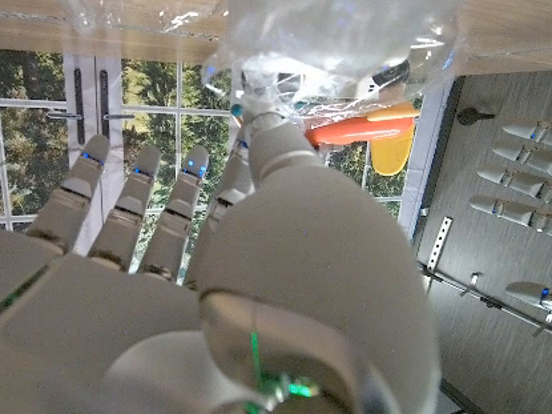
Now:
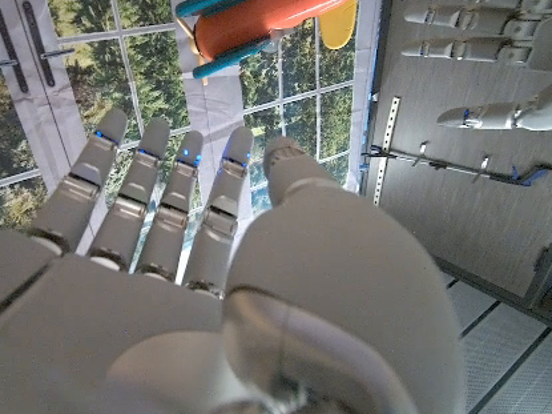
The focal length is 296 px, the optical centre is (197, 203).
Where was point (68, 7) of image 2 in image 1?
[138, 81]
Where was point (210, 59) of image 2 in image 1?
hidden
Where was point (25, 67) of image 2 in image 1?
[88, 122]
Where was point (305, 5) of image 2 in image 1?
[358, 129]
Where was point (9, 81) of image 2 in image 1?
[70, 132]
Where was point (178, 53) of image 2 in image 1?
[228, 138]
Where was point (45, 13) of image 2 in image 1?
[117, 83]
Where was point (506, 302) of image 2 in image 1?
out of view
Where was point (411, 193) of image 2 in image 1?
[456, 325]
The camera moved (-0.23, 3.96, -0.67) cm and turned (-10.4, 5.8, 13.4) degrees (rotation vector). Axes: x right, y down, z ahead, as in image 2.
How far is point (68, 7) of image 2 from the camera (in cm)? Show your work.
Match in image 1: (138, 81)
Lens distortion: small, but non-square pixels can throw off triangulation
Depth ≈ 52.1 cm
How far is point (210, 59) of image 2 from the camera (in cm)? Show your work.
Match in image 1: hidden, so can't triangulate
Depth ≈ 49.9 cm
